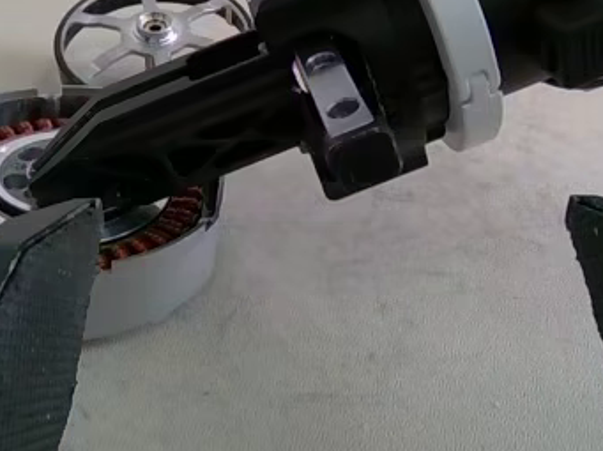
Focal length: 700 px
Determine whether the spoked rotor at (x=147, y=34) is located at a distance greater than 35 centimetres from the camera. Nope
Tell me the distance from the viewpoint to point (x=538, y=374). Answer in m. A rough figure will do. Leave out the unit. 0.20
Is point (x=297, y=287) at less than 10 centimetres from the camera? Nope
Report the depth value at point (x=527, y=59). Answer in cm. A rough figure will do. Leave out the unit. 16
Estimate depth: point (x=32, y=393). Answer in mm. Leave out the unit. 76
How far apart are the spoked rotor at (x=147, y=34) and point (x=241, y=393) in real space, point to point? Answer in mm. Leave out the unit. 151
